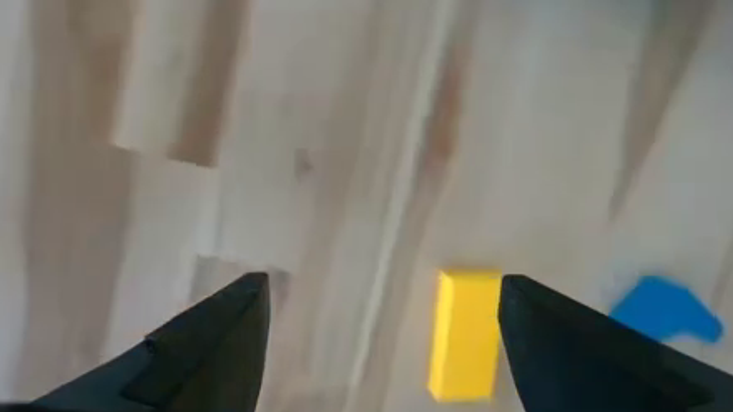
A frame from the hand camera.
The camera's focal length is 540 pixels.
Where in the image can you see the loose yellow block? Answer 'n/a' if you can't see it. (466, 338)
